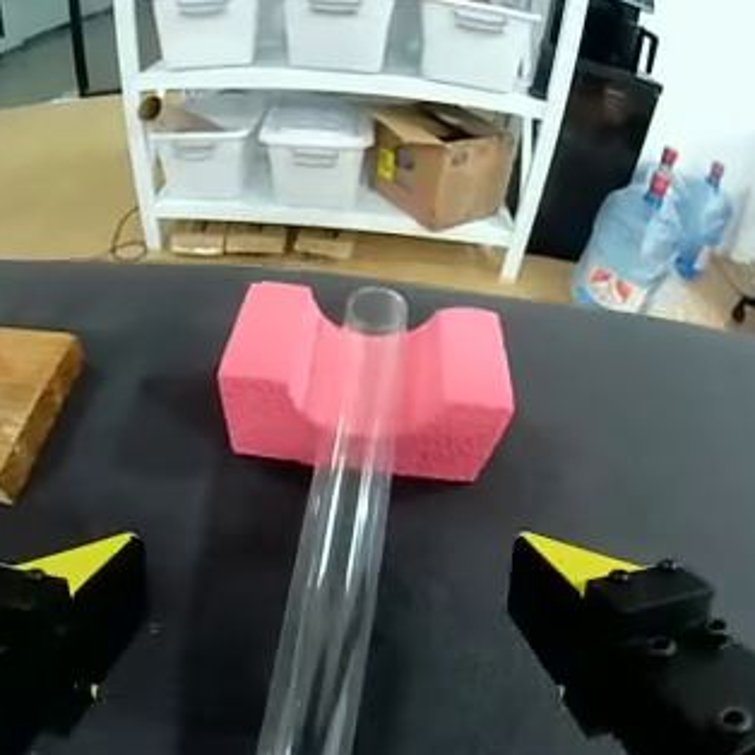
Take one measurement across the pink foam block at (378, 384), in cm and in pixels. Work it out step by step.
True size ≈ 8.1 cm
Edges: (221, 364), (514, 402)
Size in pixels = sqrt((514 - 221)^2 + (402 - 364)^2) = 295 px
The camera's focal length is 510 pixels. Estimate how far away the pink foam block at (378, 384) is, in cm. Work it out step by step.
Depth = focal length * true size / size in pixels = 510 * 8.1 / 295 = 14.0 cm
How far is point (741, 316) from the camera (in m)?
1.51
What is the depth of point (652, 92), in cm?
116.0
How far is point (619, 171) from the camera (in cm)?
137.2
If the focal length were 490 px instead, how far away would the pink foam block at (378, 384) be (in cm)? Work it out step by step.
Depth = focal length * true size / size in pixels = 490 * 8.1 / 295 = 13.5 cm
